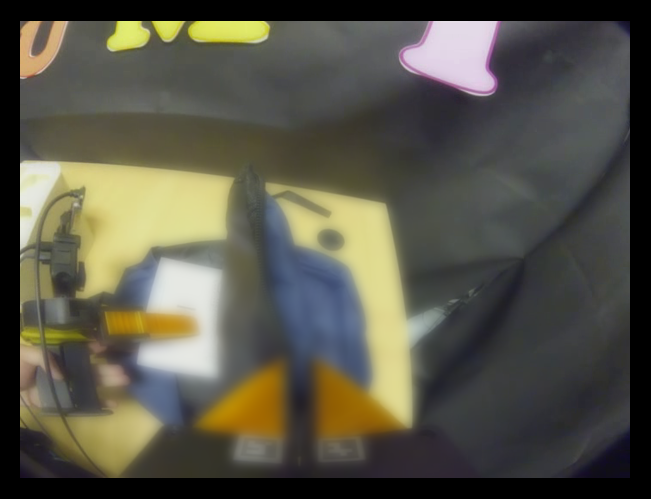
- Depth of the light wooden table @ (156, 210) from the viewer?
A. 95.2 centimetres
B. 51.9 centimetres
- B
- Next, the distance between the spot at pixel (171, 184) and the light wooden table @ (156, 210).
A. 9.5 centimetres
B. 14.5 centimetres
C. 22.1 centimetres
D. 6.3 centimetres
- A
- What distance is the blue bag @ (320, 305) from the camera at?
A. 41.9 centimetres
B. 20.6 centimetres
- A
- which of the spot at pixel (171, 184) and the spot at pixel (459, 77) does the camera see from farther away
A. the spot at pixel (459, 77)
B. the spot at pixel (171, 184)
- B
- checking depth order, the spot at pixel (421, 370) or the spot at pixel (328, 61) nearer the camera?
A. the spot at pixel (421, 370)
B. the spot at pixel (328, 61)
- B
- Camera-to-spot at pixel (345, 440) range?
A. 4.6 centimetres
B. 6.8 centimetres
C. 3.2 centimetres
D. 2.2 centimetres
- B
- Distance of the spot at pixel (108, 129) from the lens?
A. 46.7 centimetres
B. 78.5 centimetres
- A
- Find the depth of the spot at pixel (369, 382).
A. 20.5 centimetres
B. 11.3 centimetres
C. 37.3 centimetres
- C
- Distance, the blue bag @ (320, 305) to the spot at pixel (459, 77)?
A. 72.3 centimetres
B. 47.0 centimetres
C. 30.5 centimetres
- B
